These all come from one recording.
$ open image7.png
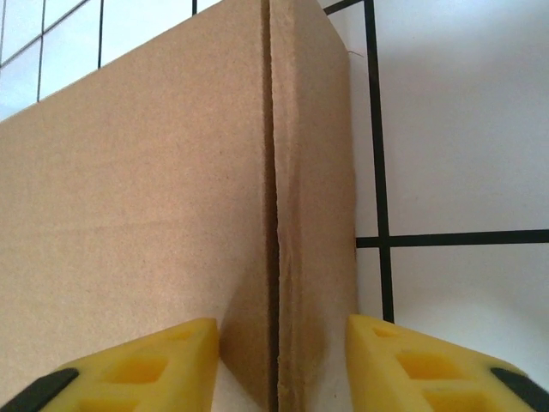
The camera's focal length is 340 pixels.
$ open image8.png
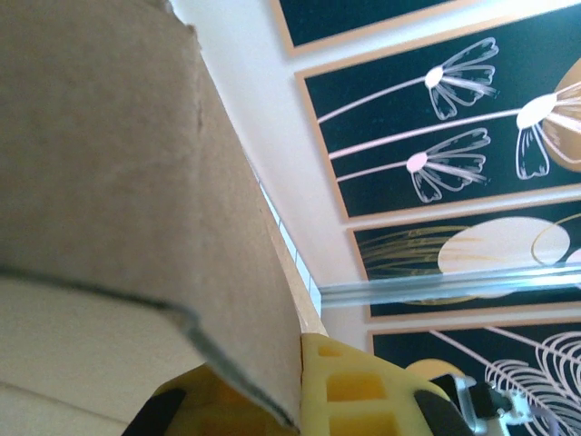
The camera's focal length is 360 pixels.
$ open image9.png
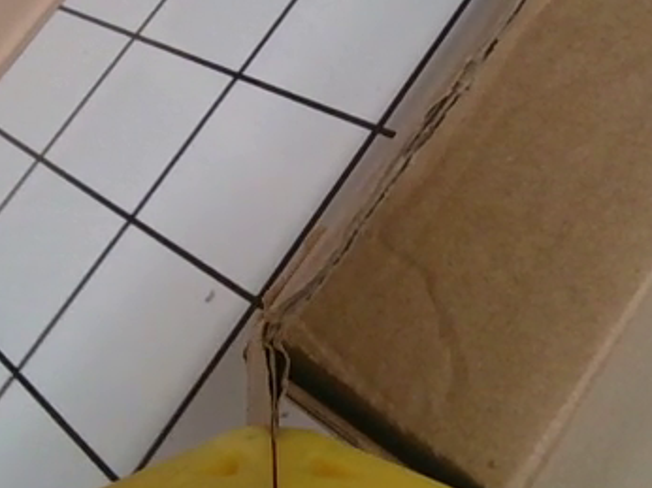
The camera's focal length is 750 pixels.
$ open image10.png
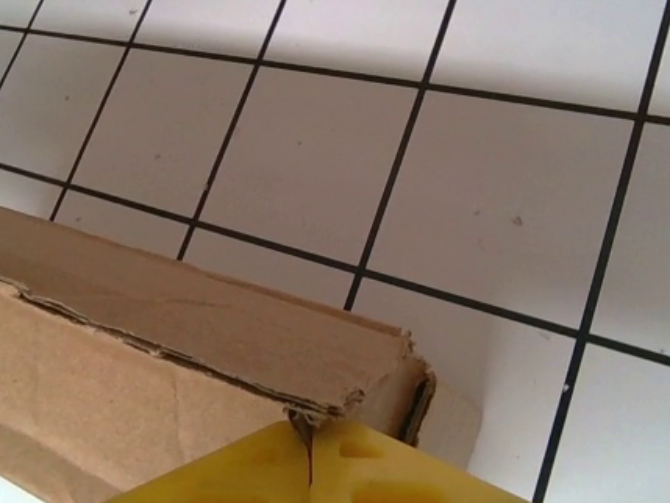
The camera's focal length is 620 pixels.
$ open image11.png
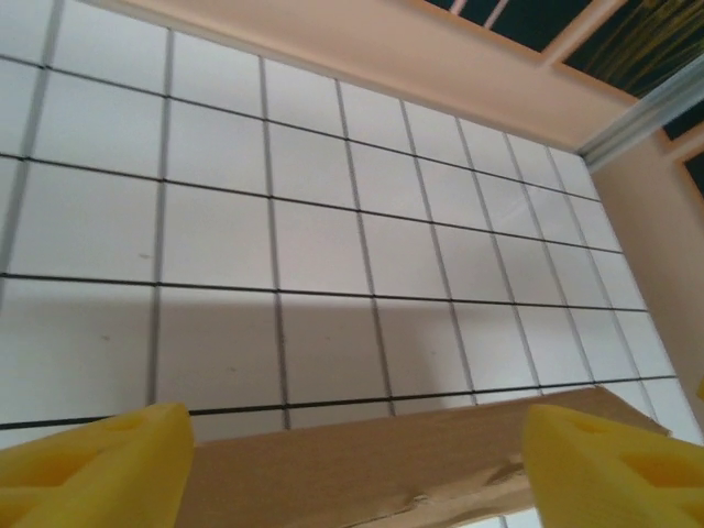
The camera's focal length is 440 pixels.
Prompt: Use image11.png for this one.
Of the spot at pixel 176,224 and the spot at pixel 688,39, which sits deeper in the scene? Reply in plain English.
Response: The spot at pixel 688,39.

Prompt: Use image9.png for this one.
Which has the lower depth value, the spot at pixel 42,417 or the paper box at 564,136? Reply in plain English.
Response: It's the paper box at 564,136.

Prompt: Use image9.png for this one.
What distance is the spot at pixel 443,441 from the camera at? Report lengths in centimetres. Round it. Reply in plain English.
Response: The depth is 11 centimetres.

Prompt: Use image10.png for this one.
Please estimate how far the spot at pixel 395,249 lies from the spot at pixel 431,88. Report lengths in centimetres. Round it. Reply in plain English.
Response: 8 centimetres

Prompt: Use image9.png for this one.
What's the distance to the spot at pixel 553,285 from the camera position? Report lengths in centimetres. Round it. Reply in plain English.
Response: It's roughly 12 centimetres from the lens.

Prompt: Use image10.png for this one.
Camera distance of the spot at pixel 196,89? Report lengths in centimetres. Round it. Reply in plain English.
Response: I'd estimate 36 centimetres.

